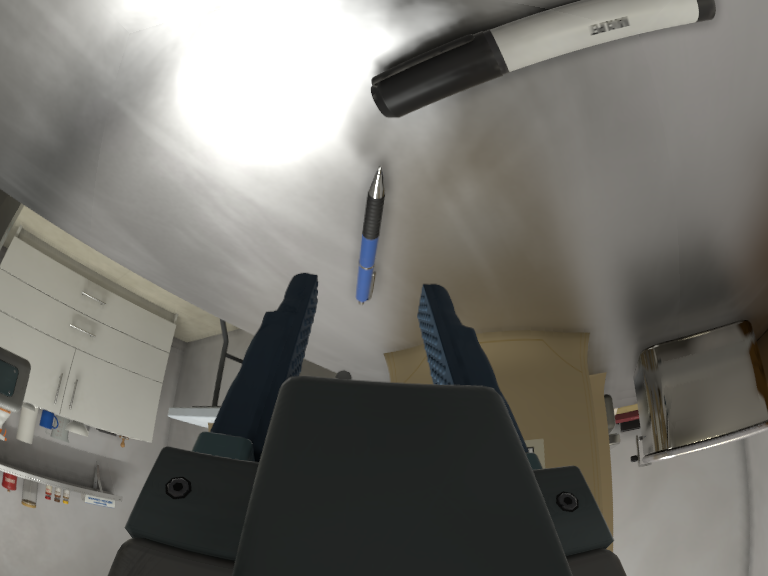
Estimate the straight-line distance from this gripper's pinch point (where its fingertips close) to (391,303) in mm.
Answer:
135

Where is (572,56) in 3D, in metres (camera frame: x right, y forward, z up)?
(0.073, 0.114, 0.090)

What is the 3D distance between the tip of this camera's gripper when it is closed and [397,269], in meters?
0.091

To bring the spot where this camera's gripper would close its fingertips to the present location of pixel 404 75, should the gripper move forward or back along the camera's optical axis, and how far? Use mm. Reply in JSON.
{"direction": "back", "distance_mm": 50}

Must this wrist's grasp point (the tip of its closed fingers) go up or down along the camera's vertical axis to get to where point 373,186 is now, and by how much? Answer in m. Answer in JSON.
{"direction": "up", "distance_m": 0.053}

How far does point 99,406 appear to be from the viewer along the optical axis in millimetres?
1585

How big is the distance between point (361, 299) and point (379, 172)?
12.3 centimetres

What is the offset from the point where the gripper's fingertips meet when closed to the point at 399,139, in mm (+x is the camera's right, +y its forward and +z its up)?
(14, -8, 70)

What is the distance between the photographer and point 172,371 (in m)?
2.549

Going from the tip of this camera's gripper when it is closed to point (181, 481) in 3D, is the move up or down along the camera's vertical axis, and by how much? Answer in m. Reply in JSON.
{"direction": "down", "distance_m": 0.029}

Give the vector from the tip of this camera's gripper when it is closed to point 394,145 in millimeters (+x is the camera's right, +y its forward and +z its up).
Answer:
(12, -5, 69)

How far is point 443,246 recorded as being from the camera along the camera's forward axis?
0.232 m

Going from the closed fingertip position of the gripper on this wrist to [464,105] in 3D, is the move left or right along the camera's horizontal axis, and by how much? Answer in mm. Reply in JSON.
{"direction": "right", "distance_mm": 40}

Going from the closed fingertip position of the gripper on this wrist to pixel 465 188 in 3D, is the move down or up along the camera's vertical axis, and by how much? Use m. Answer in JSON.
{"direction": "up", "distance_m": 0.055}

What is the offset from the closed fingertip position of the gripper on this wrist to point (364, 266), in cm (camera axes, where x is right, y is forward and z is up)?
(-0.6, 6.9, 1.7)

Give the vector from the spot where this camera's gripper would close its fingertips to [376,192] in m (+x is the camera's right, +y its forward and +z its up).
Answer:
(0.003, 0.012, 0.050)

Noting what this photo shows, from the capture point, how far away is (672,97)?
11.9 centimetres

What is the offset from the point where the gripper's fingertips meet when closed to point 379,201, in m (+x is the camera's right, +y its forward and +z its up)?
(0.005, 0.017, 0.047)
